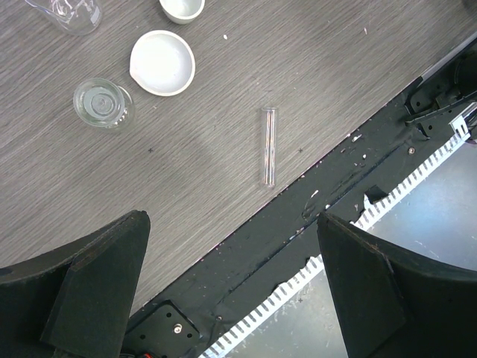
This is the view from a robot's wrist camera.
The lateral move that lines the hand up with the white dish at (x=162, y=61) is 0.075 m left.
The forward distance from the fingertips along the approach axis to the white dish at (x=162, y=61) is 0.212 m.
